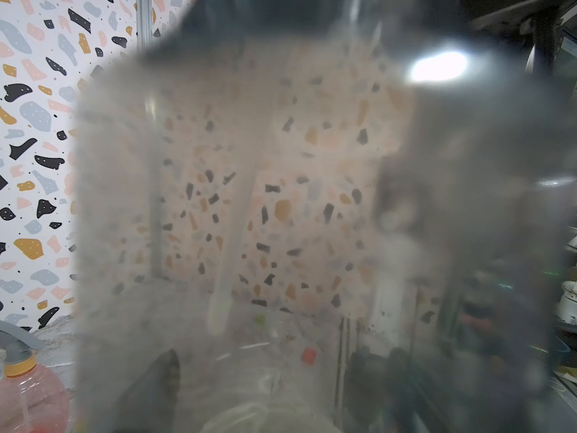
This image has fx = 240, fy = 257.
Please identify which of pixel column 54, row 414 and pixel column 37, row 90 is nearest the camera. Between pixel column 54, row 414 and pixel column 37, row 90, the one more in the foreground is pixel column 54, row 414.
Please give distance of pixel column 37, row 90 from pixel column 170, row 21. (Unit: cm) The direct distance between pixel column 37, row 90 and pixel column 170, row 21 works out to 44.7 cm.
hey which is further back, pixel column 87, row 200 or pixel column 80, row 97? Of pixel column 87, row 200 and pixel column 80, row 97, the more distant from the viewpoint is pixel column 80, row 97.
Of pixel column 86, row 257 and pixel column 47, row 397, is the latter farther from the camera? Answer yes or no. no
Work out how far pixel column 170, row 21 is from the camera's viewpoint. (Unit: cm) Along the camera's viewing axis, pixel column 170, row 21 is 80.0 cm out.
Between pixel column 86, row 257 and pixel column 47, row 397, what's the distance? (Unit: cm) In the real scene, pixel column 86, row 257 and pixel column 47, row 397 are separated by 24.3 cm, point to point.
